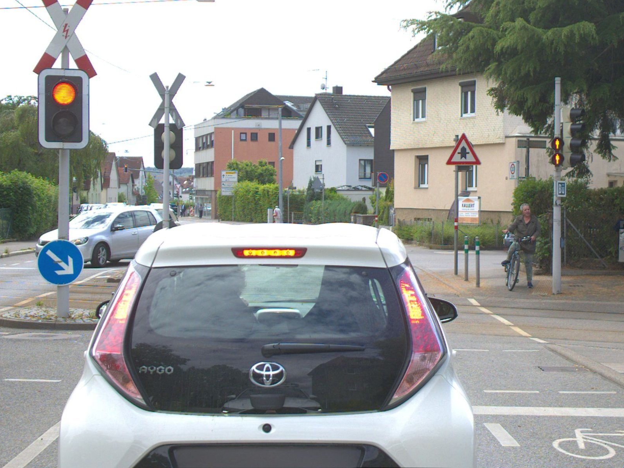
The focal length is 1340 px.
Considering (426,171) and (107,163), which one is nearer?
(426,171)

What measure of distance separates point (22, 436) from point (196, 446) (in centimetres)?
441

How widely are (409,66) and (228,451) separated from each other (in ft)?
176

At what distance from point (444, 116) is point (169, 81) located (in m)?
26.9

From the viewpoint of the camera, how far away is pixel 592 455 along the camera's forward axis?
341 inches

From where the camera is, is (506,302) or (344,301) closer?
(344,301)

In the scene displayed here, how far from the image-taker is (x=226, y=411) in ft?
16.4

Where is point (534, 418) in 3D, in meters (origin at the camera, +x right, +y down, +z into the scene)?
(1.71, 1.42, 10.31)

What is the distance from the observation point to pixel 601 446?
904 cm

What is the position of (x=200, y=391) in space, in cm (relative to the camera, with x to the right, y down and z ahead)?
(-41, 58, 498)

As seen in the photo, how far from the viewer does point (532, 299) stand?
24.4m

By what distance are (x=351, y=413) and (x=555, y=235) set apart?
2475cm

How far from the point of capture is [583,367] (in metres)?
14.4

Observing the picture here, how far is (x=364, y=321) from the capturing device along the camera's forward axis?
514cm

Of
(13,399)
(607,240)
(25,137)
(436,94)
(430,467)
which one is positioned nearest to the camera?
(430,467)

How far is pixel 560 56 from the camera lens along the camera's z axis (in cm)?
2499

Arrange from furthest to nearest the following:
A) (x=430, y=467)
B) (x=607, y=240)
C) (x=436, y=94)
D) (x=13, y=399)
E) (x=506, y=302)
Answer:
(x=436, y=94)
(x=607, y=240)
(x=506, y=302)
(x=13, y=399)
(x=430, y=467)

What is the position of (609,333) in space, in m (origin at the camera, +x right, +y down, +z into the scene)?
(4.24, 1.40, 18.97)

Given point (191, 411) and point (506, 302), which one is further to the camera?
point (506, 302)

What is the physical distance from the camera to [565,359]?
15.3 meters

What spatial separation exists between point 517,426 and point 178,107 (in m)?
20.8

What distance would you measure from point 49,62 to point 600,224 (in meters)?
19.8

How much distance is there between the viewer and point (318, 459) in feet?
15.9
